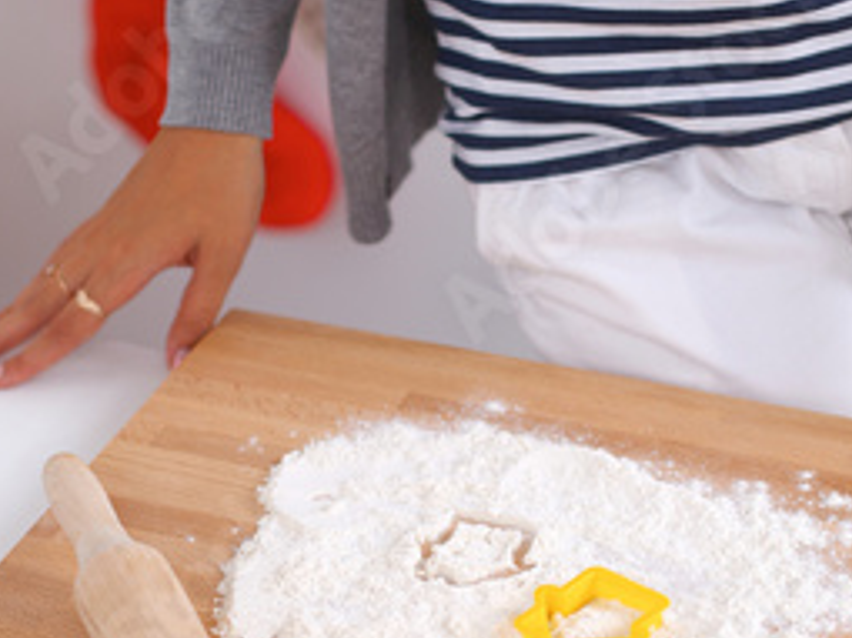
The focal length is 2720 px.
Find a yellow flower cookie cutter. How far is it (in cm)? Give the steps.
Pixel: (576, 602)
Endpoints: (516, 626), (666, 609)
Size in the image = √((666 − 516)² + (626 − 609)²) = 151 px
True size ≈ 7.3 cm
Distance from the camera = focal length × true size ÷ size in the image = 2720 × 7.3 ÷ 151 = 131.5 cm
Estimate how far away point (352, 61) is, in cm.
164.7
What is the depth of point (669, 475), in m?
1.424
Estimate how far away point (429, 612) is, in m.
1.319
